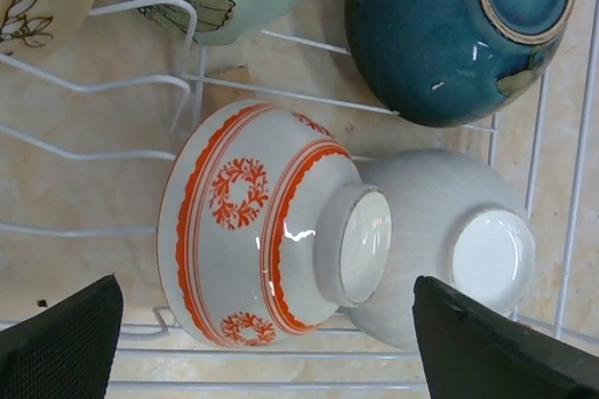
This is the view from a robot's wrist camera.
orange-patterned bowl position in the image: (243, 225)
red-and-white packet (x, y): Can't see any red-and-white packet.
